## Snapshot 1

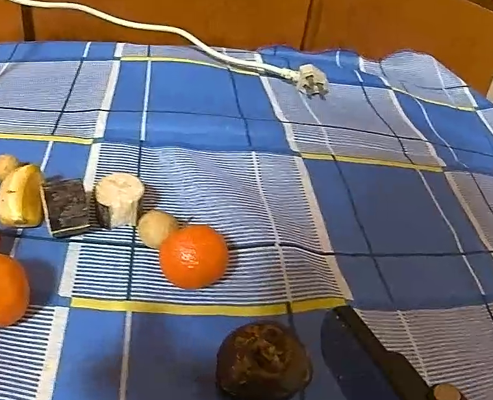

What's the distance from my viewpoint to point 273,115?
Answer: 39.1 cm
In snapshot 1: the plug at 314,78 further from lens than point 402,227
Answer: yes
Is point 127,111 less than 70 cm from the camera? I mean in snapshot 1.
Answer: yes
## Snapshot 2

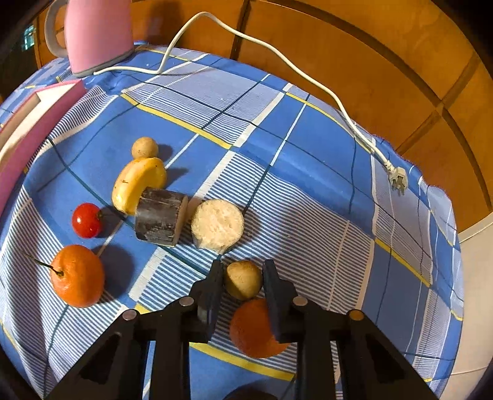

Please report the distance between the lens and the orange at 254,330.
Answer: 8.6 cm
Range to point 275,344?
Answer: 8.4 cm
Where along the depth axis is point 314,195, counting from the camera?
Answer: 16.9 cm
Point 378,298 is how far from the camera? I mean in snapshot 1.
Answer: 24.8 cm
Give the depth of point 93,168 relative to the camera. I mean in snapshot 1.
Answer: 28.5 cm
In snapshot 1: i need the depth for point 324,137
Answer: 37.6 cm
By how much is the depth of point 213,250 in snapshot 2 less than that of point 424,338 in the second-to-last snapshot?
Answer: 10.9 cm
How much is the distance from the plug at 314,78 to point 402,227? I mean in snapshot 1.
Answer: 20.2 cm
